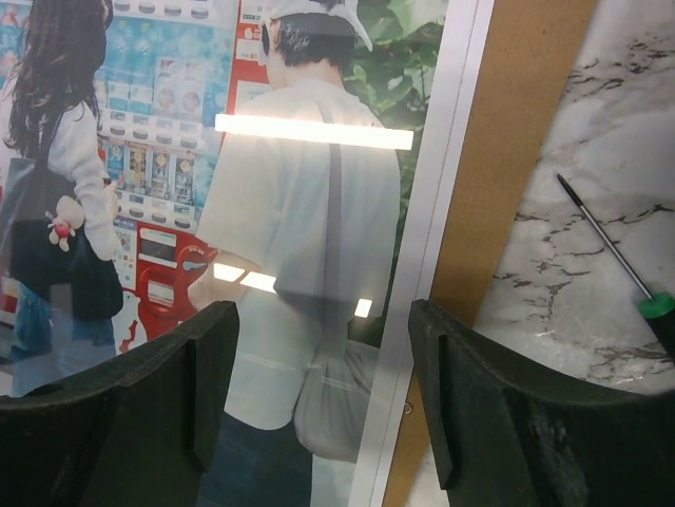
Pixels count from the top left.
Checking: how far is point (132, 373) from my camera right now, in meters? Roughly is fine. The depth is 0.08m.
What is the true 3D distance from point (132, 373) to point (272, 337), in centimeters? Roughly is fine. Looks like 9cm.
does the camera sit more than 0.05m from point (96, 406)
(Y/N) Y.
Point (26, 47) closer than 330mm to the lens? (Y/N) Y.
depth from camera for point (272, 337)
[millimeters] 173mm.
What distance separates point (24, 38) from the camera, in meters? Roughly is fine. Depth: 0.18m.
